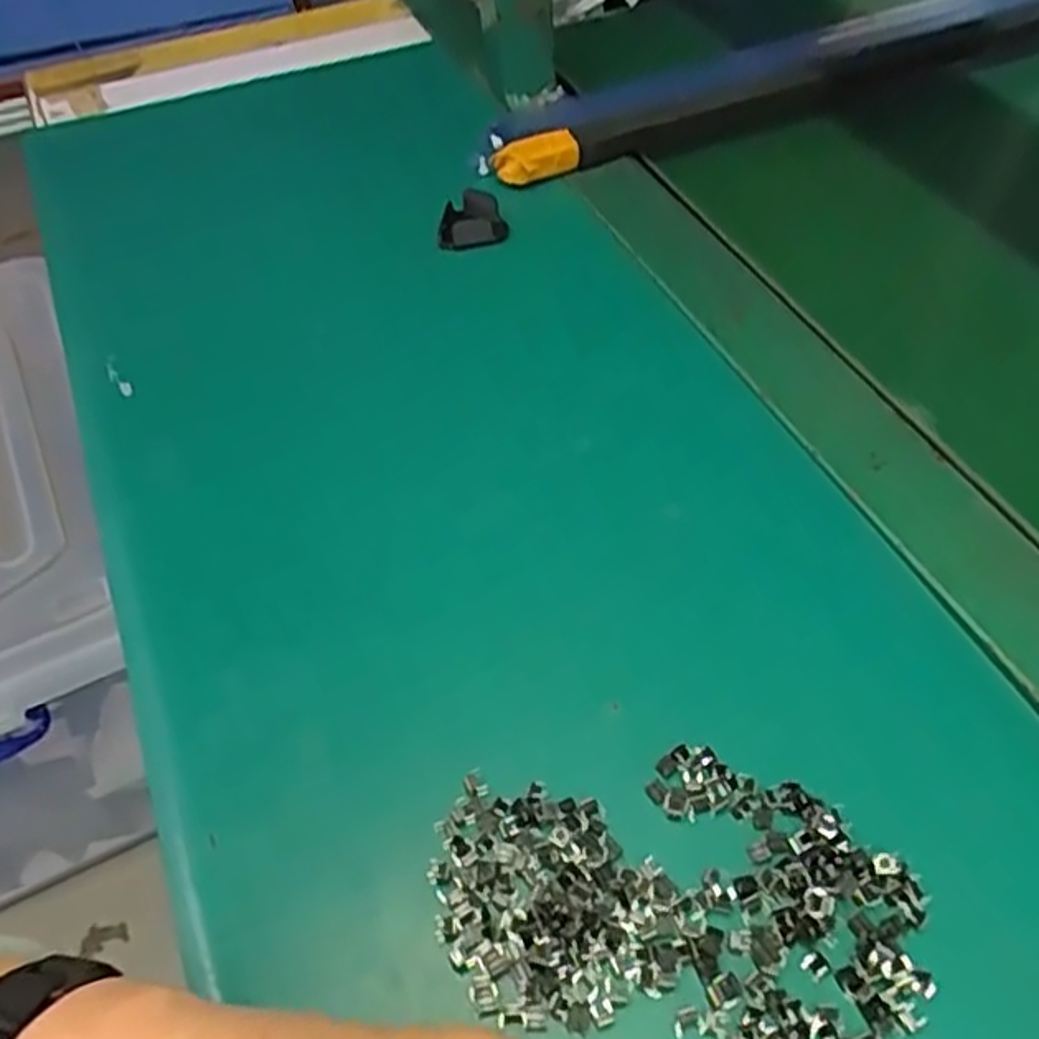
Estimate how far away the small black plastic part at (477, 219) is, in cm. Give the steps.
Edges: (437, 229), (509, 229)
True span: about 4.1 cm
Span in pixels = 509 - 437 = 72 px
Focal length: about 950 px
Distance = focal length * true span / span in pixels = 950 * 4.1 / 72 = 54.1 cm
